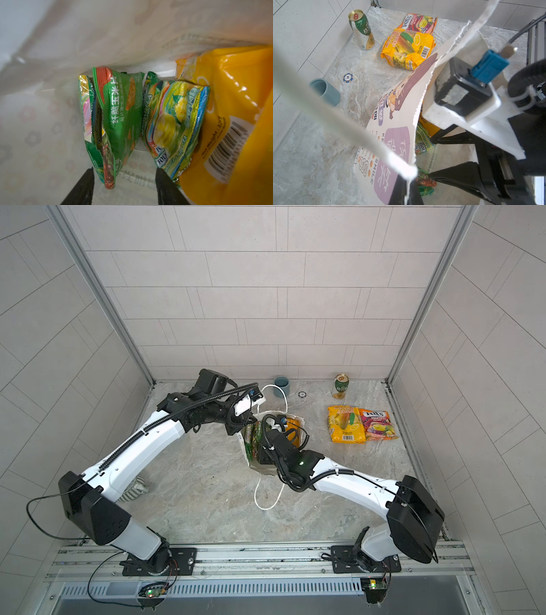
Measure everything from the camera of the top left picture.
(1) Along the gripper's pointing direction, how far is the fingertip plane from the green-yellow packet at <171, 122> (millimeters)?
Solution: 67mm
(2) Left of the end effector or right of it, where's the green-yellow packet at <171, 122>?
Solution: right
